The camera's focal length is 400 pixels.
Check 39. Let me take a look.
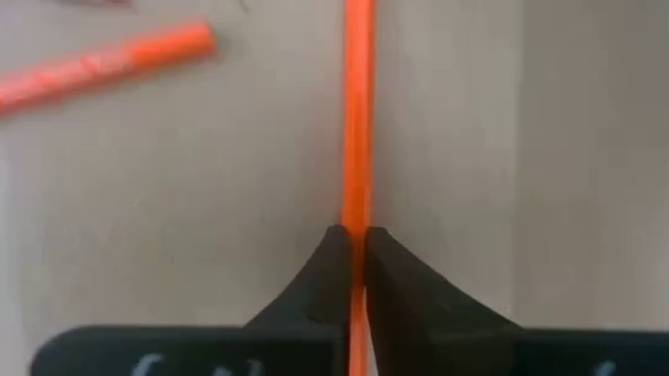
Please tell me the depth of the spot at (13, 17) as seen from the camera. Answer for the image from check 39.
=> 10 cm, roughly.
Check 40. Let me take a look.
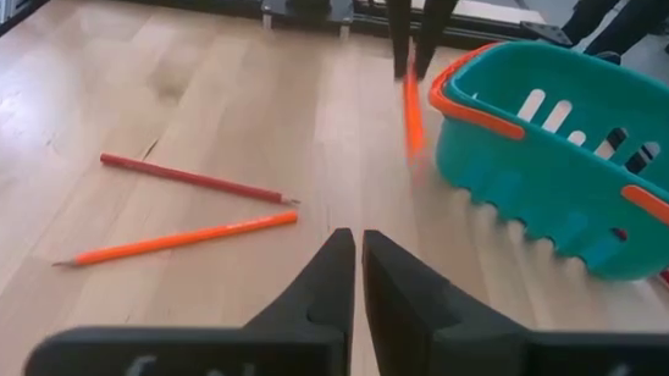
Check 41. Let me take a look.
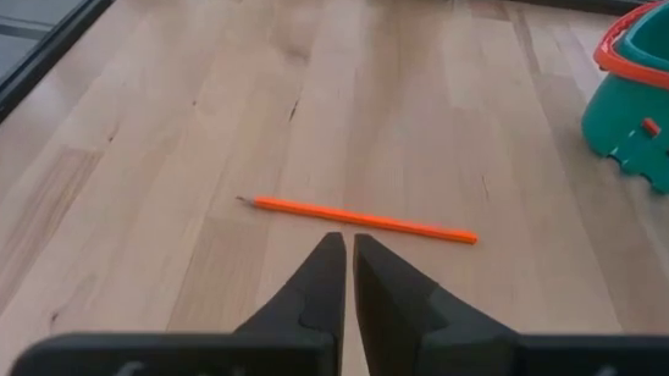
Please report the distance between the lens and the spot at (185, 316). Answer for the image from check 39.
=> Depth: 11 cm.
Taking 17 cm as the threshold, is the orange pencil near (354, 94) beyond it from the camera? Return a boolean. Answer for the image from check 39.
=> false
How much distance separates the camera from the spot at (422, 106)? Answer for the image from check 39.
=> Looks like 10 cm.
